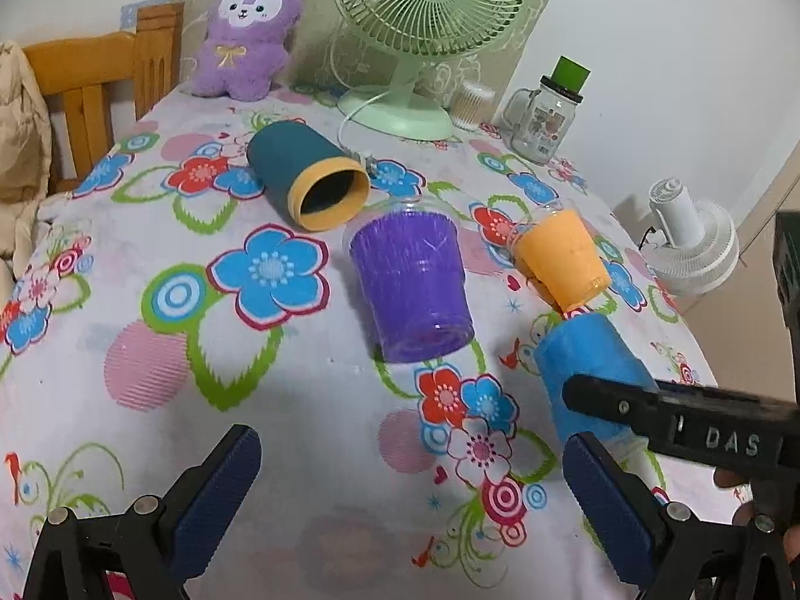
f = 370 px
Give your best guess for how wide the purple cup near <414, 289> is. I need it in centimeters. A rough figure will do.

About 6cm

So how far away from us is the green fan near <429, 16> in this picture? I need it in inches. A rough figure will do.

About 11in

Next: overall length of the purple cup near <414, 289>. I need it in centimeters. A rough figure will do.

About 9cm

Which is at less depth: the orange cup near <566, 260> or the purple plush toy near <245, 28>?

The orange cup

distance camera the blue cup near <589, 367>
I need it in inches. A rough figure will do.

About 7in

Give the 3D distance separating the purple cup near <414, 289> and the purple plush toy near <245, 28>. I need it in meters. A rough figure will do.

About 0.44m

